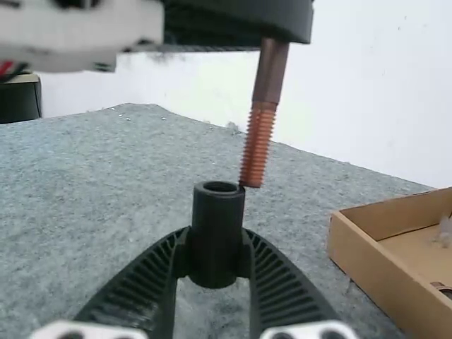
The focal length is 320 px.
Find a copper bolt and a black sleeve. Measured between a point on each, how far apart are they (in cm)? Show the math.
Copper bolt: at (259, 141), depth ~ 11.1 cm
Black sleeve: at (215, 226), depth ~ 11.1 cm
Difference across the image ~ 3.3 cm
Depth difference = 11.1 - 11.1 = 0.0 cm
Total distance = sqrt(difference across the image**2 + depth difference**2) = sqrt(3.3**2 + 0.0**2) = 3.3 cm
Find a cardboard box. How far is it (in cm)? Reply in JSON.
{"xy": [373, 244], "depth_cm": 19.4}
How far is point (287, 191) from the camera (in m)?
0.34
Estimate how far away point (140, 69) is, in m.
0.64
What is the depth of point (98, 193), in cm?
32.6
